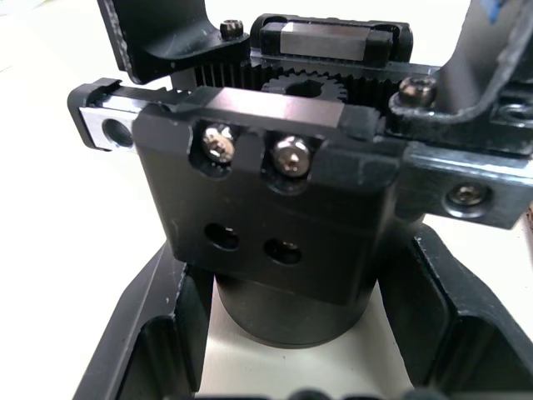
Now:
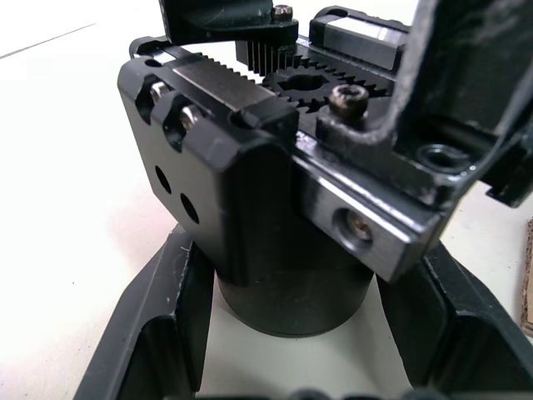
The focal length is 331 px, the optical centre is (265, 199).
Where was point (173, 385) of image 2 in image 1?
on the gripper
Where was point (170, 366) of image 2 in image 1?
on the gripper
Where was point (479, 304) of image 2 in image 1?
on the gripper
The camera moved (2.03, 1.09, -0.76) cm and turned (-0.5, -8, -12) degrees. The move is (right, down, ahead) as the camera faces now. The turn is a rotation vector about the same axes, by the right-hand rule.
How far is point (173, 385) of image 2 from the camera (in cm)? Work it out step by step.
In image 1: it moves with the camera, so can't triangulate
Depth ≈ 6.5 cm
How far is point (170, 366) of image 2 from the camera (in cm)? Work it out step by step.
In image 1: it moves with the camera, so can't triangulate
Depth ≈ 6.2 cm
